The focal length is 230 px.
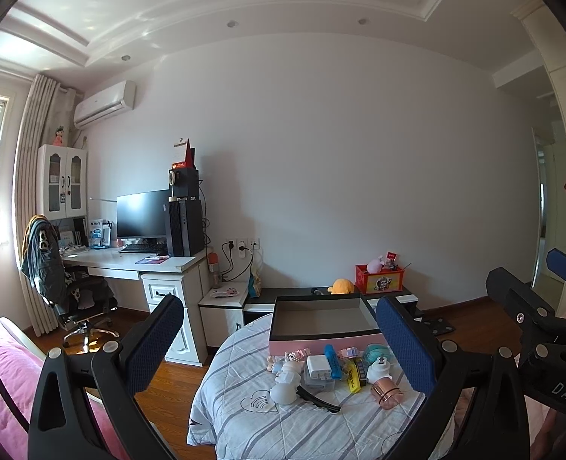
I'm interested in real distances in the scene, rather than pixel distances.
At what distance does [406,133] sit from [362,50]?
2.799 feet

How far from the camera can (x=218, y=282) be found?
1.65m

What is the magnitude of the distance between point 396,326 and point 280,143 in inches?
66.82

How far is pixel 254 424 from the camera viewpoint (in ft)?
0.93

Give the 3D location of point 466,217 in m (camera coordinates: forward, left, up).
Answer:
(1.629, -1.674, 0.111)

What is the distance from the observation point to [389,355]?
417mm

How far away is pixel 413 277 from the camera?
5.578 feet

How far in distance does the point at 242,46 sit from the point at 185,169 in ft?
4.10

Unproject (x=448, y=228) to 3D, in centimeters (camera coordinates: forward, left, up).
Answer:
(164.7, -143.8, 1.5)

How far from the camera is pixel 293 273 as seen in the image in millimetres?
1728

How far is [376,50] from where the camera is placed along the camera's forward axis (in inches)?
59.15

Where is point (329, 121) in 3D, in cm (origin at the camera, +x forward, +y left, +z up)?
(160.9, -35.5, 82.5)

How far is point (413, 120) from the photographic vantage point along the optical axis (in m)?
1.57

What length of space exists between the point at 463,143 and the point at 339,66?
52.46 inches

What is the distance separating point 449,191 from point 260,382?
202.8 cm

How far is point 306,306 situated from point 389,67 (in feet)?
6.75

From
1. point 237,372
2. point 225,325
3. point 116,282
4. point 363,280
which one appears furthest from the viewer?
point 116,282

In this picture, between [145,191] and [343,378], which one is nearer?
[343,378]

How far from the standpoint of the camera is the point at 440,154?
5.219 ft

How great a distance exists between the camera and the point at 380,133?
1602mm

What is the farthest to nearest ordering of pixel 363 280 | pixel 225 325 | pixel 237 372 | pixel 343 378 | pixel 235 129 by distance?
pixel 235 129 → pixel 363 280 → pixel 225 325 → pixel 237 372 → pixel 343 378

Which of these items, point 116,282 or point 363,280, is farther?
point 116,282

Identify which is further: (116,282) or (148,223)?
(116,282)
